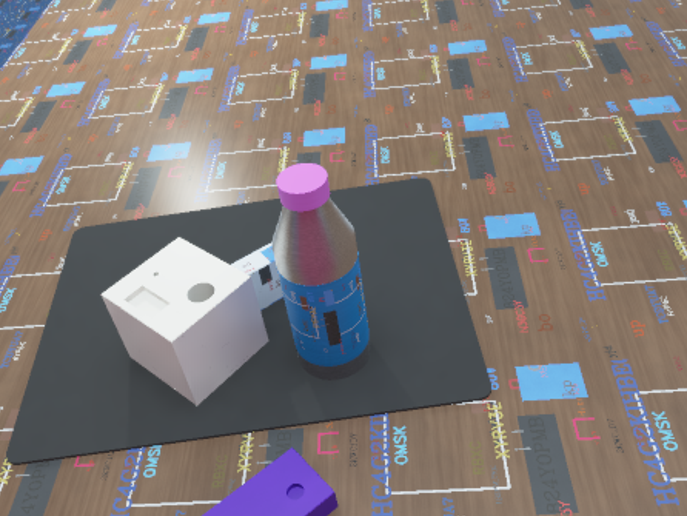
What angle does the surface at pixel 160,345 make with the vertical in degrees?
1 deg
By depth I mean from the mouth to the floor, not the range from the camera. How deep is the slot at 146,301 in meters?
0.005 m
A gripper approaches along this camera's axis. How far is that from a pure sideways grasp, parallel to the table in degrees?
42 deg
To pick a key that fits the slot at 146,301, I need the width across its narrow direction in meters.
0.016 m
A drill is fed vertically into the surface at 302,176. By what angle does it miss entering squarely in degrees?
0 deg
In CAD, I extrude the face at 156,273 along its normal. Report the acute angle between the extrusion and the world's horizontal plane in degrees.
90 deg
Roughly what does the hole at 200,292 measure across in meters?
0.019 m
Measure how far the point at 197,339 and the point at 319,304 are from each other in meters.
0.087 m
